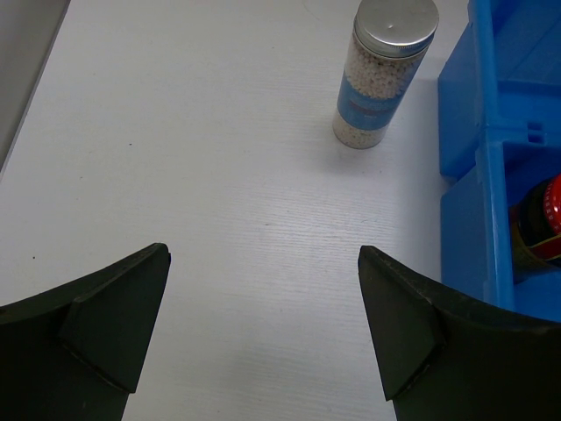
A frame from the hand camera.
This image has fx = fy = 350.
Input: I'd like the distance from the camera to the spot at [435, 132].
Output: The spot at [435, 132] sits about 37.9 cm away.
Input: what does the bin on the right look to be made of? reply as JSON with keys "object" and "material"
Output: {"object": "bin", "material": "plastic"}
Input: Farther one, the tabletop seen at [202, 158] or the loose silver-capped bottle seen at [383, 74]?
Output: That would be the tabletop.
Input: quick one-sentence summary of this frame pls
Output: Two dark gripper fingers are open over a pale tabletop, with a clear jar of small beige pellets standing near the top and a blue bin holding a red-topped container on the right.
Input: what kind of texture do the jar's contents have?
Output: grainy, like small round pellets
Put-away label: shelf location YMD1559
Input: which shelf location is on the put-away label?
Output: The put-away label gives shelf location YMD1559.
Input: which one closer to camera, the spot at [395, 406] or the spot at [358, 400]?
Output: Pretty sure it's the spot at [395, 406].
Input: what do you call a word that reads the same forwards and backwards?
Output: It's called a palindrome.
